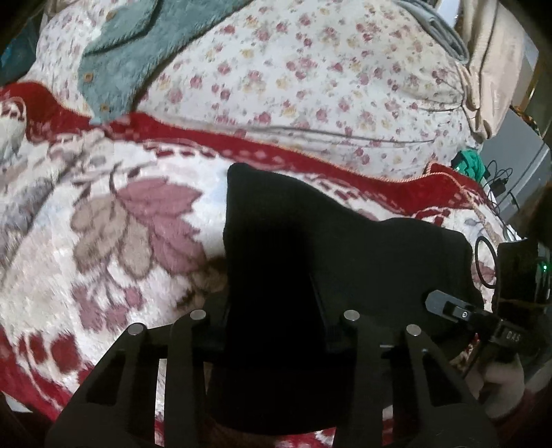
Q: Note to self: check how much farther the spot at <314, 148> is from the camera than the spot at <413, 363>.
(1) 0.209 m (2) 0.117 m (3) 0.065 m (4) 0.375 m
A: (4)
Q: Note to self: check how much farther the spot at <283, 121> is from the camera than the spot at <187, 292>.
(1) 0.373 m (2) 0.150 m (3) 0.237 m
A: (3)
Q: Note to self: check how much farther the spot at <353, 135> is from the camera than the spot at <176, 196>.
(1) 0.207 m (2) 0.384 m
A: (1)
Q: Estimate the distance from the camera to the spot at <349, 187>.
(1) 0.616 m (2) 0.361 m
A: (2)
